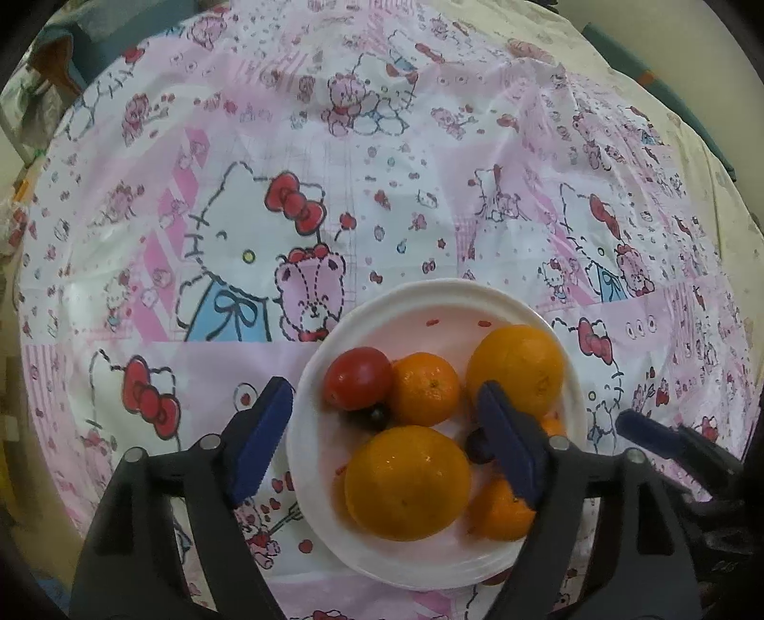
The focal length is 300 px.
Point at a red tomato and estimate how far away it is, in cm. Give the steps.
Position in the image: (359, 379)
Opposite edges: (323, 386), (392, 371)
Size in pixels = √((392 − 323)² + (386 − 371)²) = 71 px
True size ≈ 3.5 cm
Distance from the camera = focal length × true size / size in pixels = 300 × 3.5 / 71 = 14.8 cm
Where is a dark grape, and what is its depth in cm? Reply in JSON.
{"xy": [478, 450], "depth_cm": 15.8}
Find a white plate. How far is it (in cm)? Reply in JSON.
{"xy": [436, 315], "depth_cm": 18.5}
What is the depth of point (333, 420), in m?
0.151
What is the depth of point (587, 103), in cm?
35.0
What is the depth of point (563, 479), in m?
0.055
